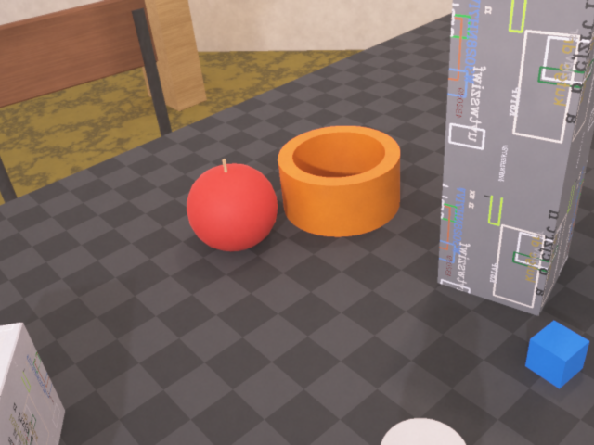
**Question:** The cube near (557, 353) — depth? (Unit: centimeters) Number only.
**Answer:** 34.8

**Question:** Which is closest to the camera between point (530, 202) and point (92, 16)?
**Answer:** point (530, 202)

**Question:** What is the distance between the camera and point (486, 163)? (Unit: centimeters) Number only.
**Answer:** 36.5

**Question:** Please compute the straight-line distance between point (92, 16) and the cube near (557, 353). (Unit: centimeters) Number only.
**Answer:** 120.4

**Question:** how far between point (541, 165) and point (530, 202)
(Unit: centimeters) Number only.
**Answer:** 2.6

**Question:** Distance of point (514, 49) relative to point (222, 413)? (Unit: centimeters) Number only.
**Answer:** 25.9

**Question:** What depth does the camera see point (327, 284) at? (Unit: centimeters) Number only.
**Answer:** 44.8

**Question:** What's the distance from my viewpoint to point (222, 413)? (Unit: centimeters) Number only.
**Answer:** 36.2

